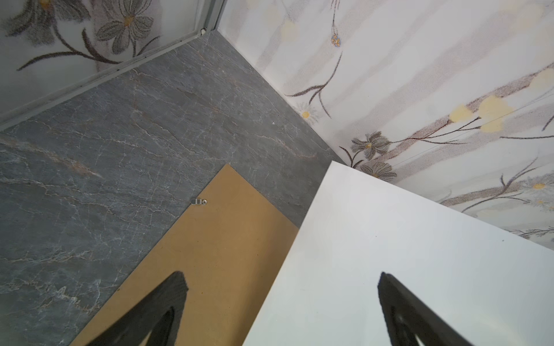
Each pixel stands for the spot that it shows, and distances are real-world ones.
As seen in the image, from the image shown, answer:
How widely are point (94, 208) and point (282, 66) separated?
450 millimetres

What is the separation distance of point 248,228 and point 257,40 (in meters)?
0.41

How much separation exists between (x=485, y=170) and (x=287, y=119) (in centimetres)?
52.6

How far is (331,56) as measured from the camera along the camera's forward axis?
0.44m

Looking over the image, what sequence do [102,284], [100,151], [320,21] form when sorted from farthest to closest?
[320,21], [100,151], [102,284]

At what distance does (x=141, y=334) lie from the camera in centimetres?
6.7

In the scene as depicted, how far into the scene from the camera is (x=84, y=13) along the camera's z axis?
0.24 m

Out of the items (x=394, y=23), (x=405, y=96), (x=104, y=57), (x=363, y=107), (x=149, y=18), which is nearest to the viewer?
(x=104, y=57)

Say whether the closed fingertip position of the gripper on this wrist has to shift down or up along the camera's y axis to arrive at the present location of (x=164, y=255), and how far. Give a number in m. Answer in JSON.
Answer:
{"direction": "down", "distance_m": 0.049}

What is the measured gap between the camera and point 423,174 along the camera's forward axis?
0.56 meters

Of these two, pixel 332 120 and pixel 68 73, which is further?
pixel 332 120

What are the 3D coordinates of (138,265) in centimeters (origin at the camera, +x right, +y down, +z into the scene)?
(-17.1, 10.4, 22.7)

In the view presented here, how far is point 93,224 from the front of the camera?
0.713 ft

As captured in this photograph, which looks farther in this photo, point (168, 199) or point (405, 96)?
point (405, 96)

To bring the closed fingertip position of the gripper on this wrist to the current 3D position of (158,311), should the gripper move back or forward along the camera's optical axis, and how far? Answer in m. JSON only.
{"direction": "back", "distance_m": 0.019}

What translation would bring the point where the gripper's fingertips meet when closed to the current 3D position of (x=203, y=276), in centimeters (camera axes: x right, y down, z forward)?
(-10.6, 8.2, 16.5)

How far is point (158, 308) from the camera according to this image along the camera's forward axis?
7.5 centimetres

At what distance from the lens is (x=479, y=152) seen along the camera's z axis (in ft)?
1.56

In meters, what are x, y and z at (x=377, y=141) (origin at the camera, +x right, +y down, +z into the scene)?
(0.265, -0.077, 0.542)

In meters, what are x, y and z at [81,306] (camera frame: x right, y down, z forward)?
(-0.201, 0.125, 0.192)

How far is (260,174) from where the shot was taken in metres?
0.38

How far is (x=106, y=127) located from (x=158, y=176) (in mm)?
88

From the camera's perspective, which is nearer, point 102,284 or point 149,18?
point 102,284

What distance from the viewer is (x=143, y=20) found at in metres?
0.32

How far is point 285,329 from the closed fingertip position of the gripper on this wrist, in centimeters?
16.0

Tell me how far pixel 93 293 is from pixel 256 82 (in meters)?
0.44

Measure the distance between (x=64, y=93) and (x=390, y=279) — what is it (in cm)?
39.3
